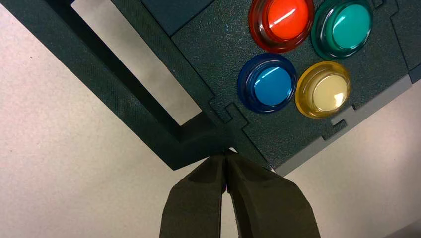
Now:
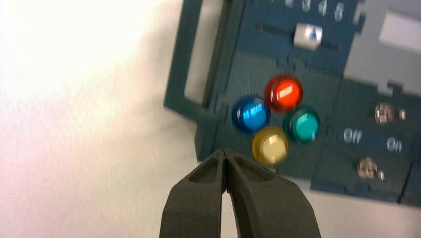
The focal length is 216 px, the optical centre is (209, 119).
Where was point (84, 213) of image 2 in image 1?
out of view
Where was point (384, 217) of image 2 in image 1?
[381, 127]
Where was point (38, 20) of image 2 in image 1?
out of view
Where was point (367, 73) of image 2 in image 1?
out of view
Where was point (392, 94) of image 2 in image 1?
out of view
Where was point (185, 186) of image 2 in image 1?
on the gripper
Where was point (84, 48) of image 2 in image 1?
out of view
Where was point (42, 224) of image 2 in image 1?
out of view
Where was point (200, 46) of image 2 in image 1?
out of view
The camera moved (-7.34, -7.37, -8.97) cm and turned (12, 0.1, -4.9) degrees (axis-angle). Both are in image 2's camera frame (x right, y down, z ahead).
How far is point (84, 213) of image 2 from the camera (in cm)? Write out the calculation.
In image 1: out of view, so can't triangulate
Depth by eye: about 27.3 cm
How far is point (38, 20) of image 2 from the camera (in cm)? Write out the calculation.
In image 1: out of view, so can't triangulate
Depth by eye: about 23.6 cm
